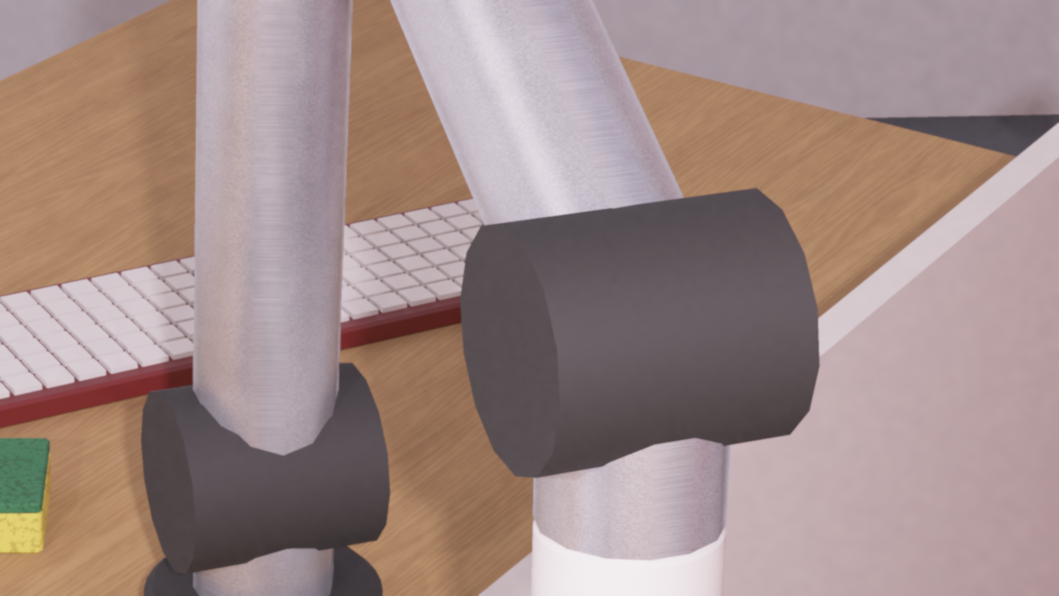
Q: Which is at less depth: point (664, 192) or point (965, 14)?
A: Point (664, 192) is nearer the lens.
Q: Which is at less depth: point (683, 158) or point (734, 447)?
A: Point (734, 447) is nearer the lens.
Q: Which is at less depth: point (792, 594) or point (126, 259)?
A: Point (792, 594) is nearer the lens.
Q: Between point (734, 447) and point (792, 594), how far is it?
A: roughly 0.15 m
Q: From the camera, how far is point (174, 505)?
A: About 1.48 m from the camera.
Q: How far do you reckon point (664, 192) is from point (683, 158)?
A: Best guess: 1.02 m.
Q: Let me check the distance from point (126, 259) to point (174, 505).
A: Straight line: 0.47 m.
